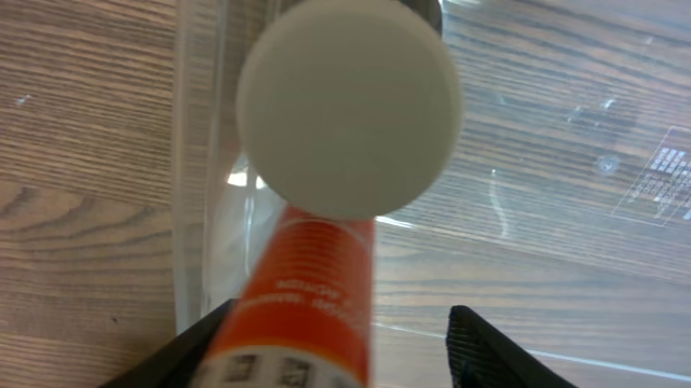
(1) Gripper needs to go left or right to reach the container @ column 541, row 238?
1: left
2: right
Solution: 2
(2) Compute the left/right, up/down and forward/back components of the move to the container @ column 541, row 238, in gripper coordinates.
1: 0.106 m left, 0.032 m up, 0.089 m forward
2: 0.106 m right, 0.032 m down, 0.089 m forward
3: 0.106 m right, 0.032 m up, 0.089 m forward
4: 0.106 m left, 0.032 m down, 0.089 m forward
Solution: 2
